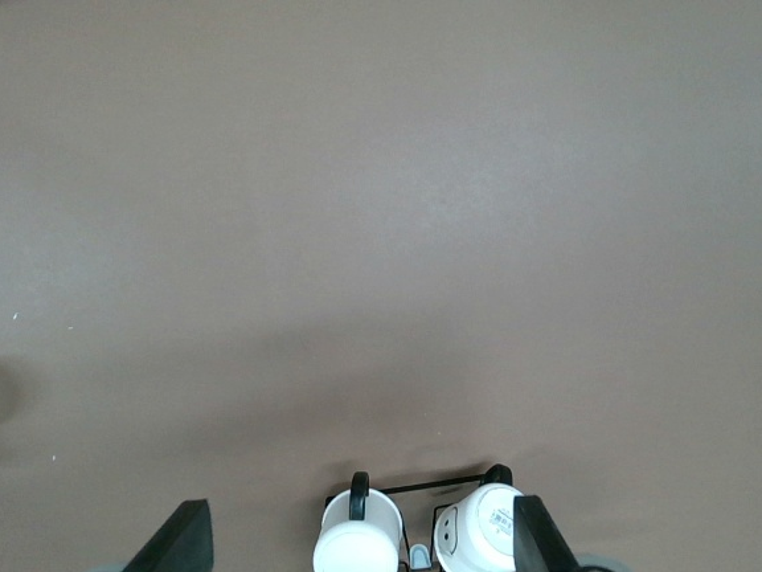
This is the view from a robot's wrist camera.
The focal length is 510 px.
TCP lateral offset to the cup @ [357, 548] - 2.6 cm left
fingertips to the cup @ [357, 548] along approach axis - 32.2 cm
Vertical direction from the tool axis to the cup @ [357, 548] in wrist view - down
